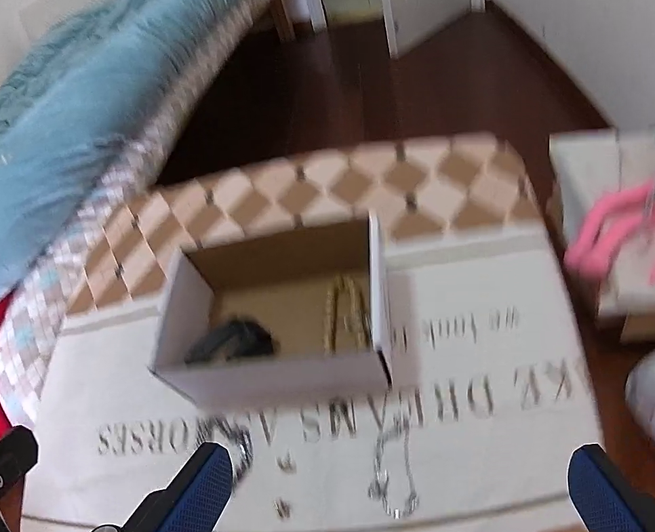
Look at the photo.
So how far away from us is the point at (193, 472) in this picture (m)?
0.089
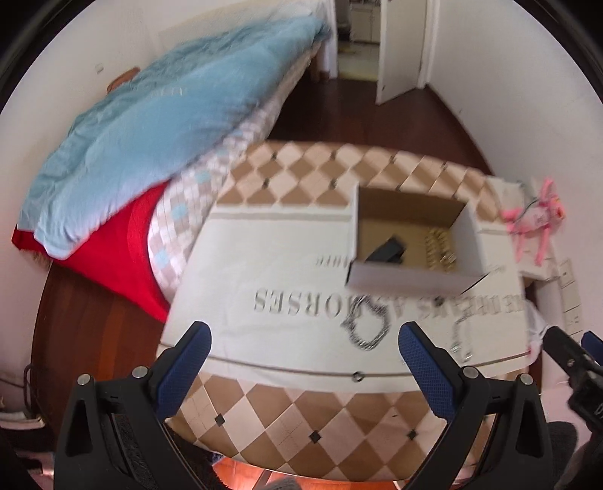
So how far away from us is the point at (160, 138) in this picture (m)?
0.321
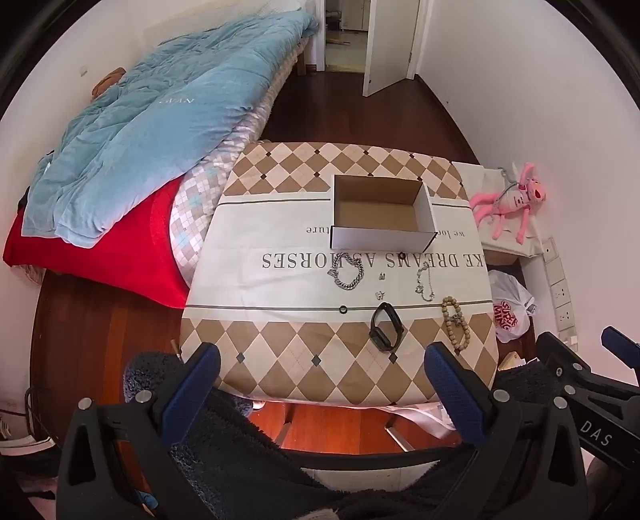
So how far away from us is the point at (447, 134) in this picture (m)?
1.314
